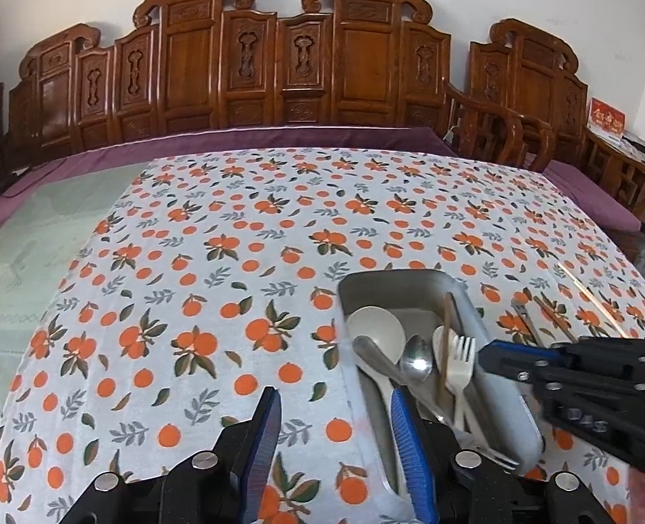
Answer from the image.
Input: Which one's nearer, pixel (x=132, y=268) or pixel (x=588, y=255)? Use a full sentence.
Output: Weighing pixel (x=132, y=268) against pixel (x=588, y=255) for camera distance, the nearer is pixel (x=132, y=268).
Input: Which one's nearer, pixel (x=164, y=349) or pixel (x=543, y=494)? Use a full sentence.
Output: Weighing pixel (x=164, y=349) against pixel (x=543, y=494) for camera distance, the nearer is pixel (x=543, y=494).
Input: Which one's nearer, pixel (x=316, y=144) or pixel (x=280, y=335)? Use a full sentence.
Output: Weighing pixel (x=316, y=144) against pixel (x=280, y=335) for camera distance, the nearer is pixel (x=280, y=335).
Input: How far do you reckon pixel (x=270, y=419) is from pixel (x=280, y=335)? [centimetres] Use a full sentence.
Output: Going straight from pixel (x=270, y=419) to pixel (x=280, y=335) covers 21.6 centimeters.
